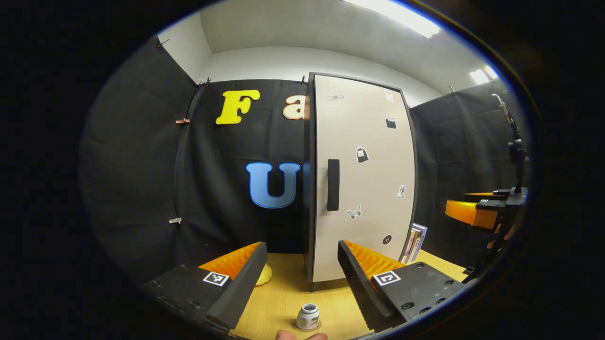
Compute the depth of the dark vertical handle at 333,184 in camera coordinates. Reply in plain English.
Looks like 40 centimetres.
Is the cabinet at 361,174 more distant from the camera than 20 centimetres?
Yes
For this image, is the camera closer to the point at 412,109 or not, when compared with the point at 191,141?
No
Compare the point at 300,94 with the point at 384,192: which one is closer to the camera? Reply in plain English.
Going with the point at 384,192.
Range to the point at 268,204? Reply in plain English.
Roughly 83 centimetres.
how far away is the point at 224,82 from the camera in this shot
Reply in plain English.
The depth is 85 centimetres.
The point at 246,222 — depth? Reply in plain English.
It's 81 centimetres away.
